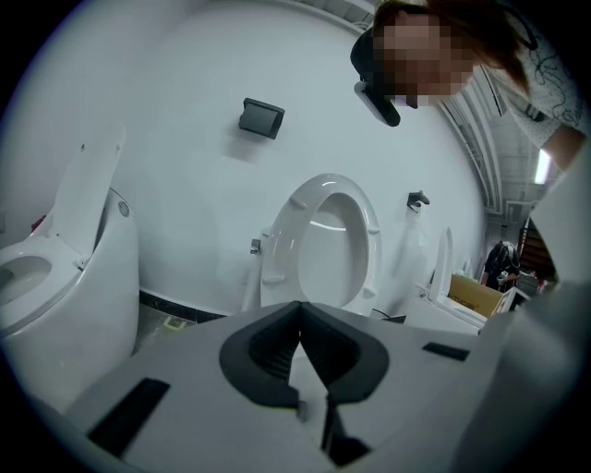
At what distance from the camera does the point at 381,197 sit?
76.2 centimetres

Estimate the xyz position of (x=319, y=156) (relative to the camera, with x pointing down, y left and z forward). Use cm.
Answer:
(-38.7, -10.7, 61.9)

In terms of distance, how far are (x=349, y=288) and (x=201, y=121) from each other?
0.91 metres

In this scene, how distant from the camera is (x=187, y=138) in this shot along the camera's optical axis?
1.500 ft

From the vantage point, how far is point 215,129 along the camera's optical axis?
1.590ft

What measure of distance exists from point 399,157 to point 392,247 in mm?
628

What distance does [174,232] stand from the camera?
0.51 m

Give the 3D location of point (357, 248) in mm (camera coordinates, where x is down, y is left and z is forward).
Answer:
(40, -185, 403)

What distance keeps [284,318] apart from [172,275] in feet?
2.53

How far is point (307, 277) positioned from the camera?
0.37 m

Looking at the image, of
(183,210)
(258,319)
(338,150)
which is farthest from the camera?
(338,150)

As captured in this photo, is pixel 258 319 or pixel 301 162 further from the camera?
pixel 301 162

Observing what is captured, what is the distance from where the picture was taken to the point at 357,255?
401 millimetres

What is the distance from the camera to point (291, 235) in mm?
319

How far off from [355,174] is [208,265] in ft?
2.87

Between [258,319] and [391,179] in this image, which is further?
[391,179]

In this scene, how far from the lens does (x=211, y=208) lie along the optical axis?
21.41 inches
